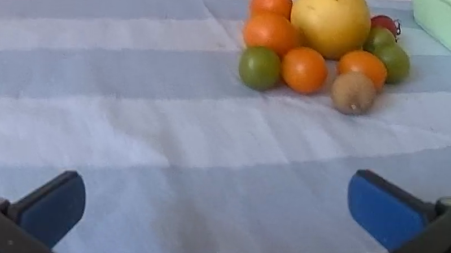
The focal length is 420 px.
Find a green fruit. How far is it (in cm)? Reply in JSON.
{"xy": [260, 65], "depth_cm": 27.0}
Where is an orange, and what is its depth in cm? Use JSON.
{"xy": [303, 70], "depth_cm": 27.2}
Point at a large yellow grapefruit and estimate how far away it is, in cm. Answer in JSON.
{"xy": [332, 17], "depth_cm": 30.3}
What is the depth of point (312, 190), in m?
0.20
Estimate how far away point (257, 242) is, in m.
0.17
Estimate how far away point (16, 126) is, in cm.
22.0
